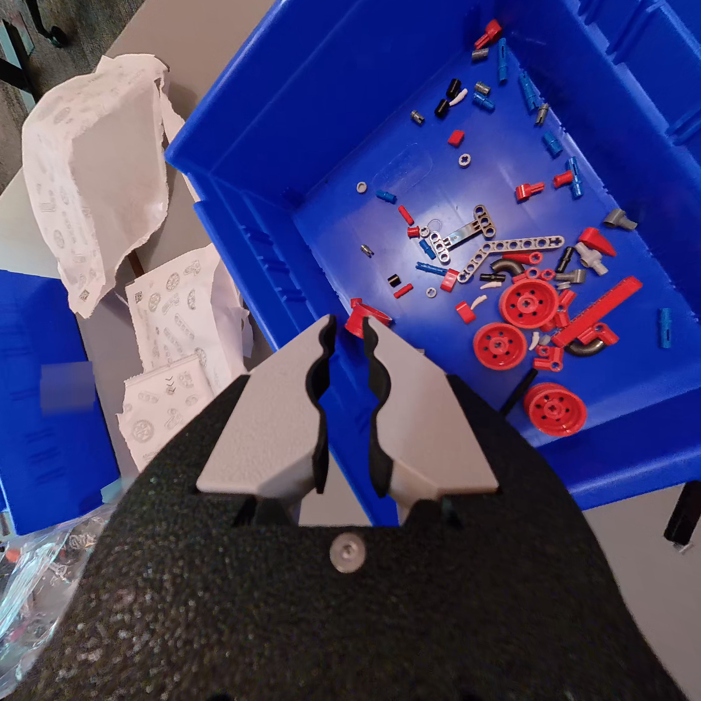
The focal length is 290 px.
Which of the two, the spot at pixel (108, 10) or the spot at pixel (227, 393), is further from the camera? The spot at pixel (108, 10).
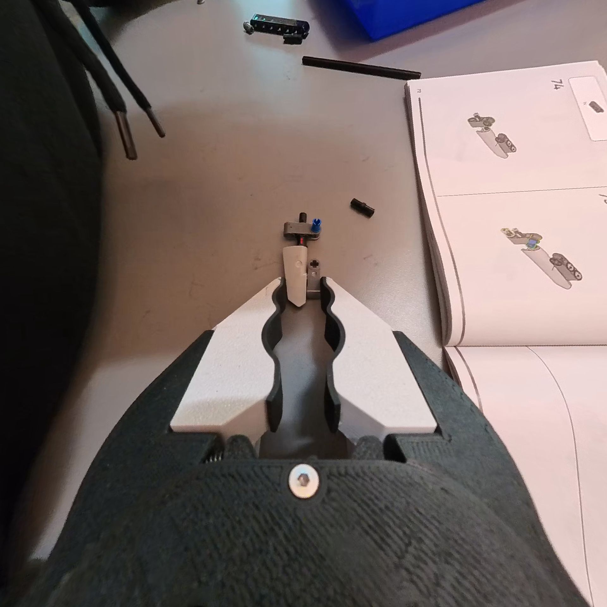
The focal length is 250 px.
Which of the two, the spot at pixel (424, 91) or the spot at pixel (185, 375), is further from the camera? The spot at pixel (424, 91).
